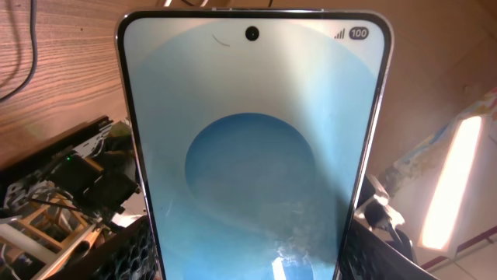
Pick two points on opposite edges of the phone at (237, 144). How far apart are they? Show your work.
True size ≈ 7.0 cm
Edge pixels: (135, 144), (370, 144)
Size in pixels = 370 − 135 = 235 px
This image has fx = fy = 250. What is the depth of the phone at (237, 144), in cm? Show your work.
Depth = focal length × true size ÷ size in pixels = 250 × 7.0 ÷ 235 = 7.4 cm
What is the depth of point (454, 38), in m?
0.68
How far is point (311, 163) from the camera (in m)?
0.08
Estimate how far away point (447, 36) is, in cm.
67.9
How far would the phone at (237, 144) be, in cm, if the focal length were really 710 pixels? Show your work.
Depth = focal length × true size ÷ size in pixels = 710 × 7.0 ÷ 235 = 21.1 cm
